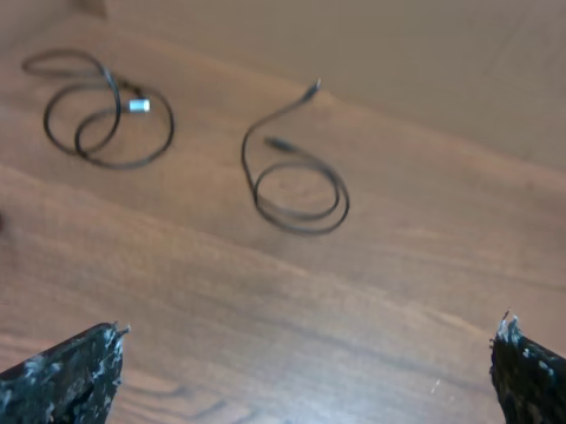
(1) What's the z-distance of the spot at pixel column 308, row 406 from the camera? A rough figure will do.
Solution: 35 cm
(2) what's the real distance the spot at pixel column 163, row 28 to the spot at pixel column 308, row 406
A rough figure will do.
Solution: 67 cm
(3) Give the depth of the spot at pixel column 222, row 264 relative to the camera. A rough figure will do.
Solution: 44 cm
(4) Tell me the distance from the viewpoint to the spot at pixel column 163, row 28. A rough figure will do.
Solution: 71 cm
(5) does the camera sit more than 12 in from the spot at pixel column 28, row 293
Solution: yes
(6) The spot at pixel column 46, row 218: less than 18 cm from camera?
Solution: no
